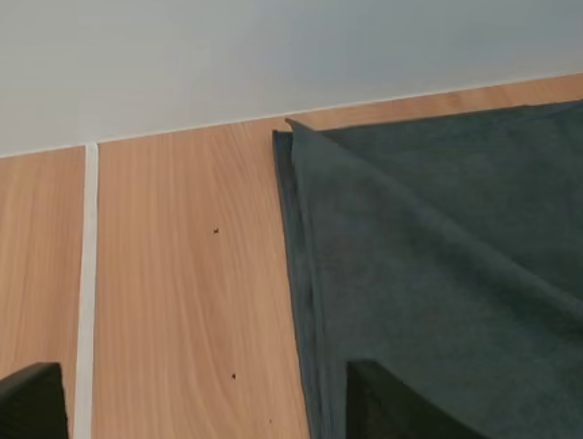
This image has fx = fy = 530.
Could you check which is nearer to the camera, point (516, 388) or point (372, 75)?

Point (516, 388)

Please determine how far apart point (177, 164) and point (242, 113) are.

Approx. 77 mm

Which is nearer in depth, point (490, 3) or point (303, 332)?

Point (303, 332)

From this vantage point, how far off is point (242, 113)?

Approx. 483 mm

